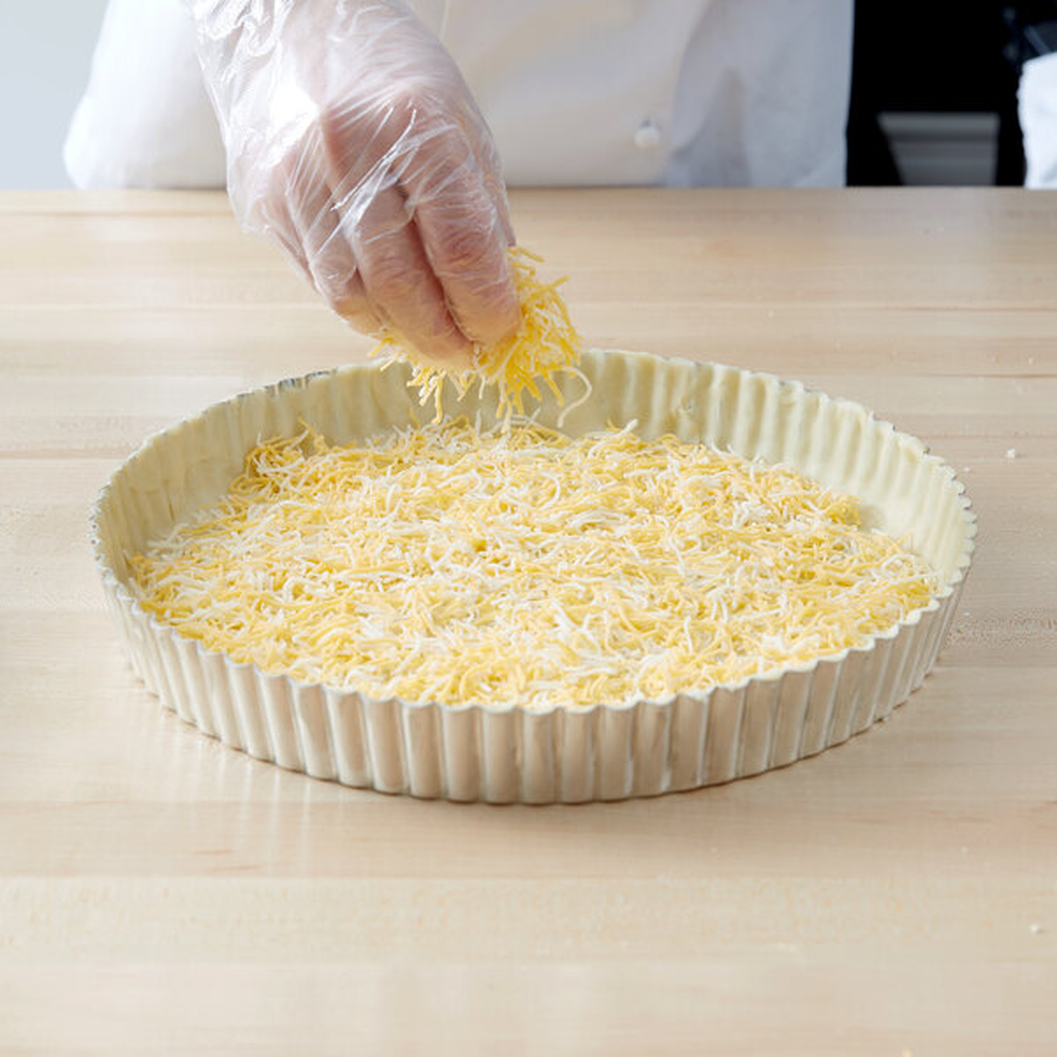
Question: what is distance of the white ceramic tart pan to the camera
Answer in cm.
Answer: About 60.2 cm.

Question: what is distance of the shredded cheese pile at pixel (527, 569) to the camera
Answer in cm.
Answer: About 70.3 cm.

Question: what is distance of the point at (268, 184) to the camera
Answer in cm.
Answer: About 71.0 cm.

